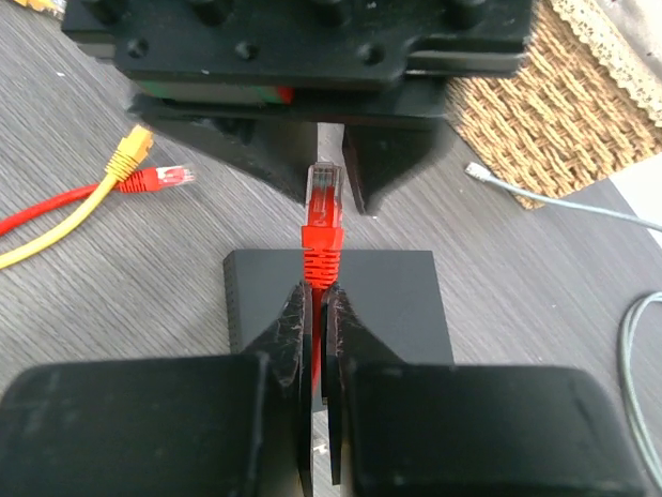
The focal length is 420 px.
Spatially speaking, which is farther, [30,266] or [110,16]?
[30,266]

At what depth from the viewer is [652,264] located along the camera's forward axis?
0.564 m

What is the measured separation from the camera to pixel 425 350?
29.3 cm

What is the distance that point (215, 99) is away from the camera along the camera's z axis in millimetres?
78

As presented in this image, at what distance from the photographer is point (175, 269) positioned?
0.822ft

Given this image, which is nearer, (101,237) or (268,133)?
(268,133)

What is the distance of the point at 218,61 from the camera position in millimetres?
68

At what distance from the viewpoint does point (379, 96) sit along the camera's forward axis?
7.3cm

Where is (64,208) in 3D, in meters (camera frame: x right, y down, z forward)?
(-0.148, -0.022, 0.231)

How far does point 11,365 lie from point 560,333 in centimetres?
44.4

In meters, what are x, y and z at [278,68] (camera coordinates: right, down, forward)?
(-0.008, -0.029, 0.066)

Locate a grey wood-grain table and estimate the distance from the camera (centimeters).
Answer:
(116, 284), 23.2 centimeters

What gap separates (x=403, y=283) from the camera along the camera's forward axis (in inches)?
11.87

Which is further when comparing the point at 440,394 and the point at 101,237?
the point at 101,237

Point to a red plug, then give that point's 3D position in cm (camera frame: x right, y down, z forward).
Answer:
[322,224], at (-0.3, -0.8, 14.3)

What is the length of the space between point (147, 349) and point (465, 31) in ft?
0.740

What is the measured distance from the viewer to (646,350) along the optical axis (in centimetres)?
49.0

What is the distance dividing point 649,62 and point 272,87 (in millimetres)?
361

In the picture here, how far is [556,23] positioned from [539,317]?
0.849ft
